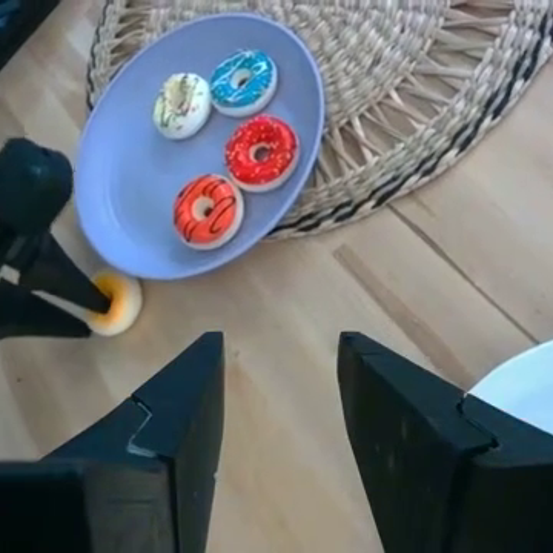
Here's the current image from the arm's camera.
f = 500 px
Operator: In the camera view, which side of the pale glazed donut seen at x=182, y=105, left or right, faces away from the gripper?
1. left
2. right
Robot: 1
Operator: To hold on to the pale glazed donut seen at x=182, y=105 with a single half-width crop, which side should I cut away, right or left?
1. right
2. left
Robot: 1
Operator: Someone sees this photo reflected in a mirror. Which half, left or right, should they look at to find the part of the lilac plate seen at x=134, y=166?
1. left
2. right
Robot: 2
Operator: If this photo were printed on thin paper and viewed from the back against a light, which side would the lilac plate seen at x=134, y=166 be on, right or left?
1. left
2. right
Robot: 2
